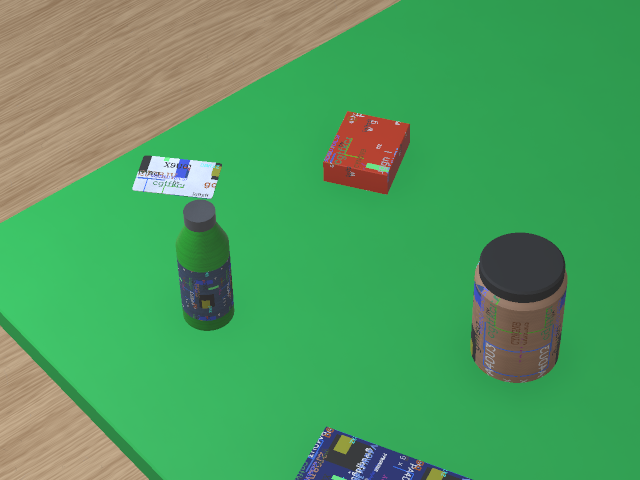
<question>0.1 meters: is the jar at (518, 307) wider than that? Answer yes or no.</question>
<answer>no</answer>
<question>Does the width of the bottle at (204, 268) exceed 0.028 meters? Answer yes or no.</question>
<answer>yes</answer>
